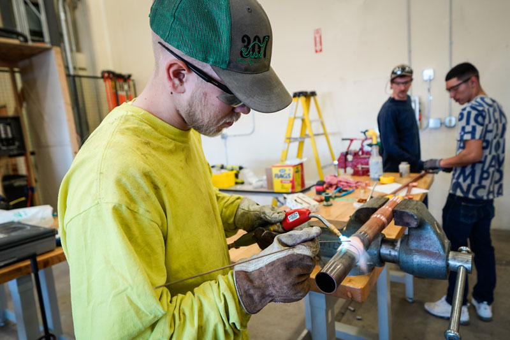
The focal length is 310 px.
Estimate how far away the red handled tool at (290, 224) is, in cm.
103.4
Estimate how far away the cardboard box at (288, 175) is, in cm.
285.7
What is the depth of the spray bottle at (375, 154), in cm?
237.5
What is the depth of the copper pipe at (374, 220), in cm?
76.1
